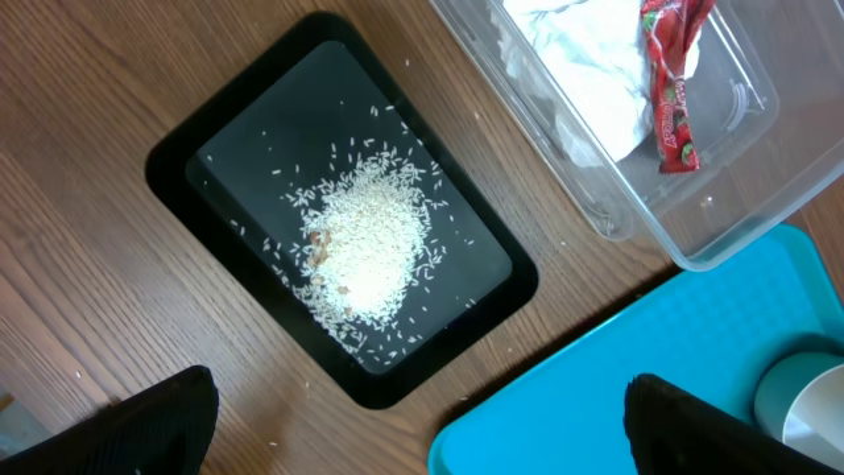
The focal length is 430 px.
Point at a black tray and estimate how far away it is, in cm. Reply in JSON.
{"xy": [294, 106], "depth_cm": 33.9}
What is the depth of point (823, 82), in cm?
31.4
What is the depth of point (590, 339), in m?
0.403
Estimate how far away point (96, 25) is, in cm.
31.7
